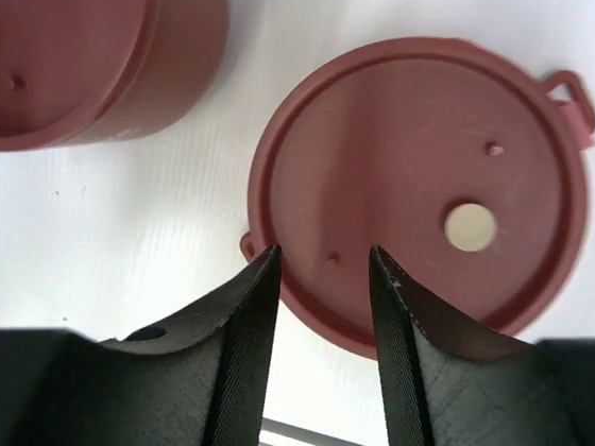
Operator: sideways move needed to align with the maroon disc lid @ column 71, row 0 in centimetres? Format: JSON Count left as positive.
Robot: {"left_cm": 10.1}
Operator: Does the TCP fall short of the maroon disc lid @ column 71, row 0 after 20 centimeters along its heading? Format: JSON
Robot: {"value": false}
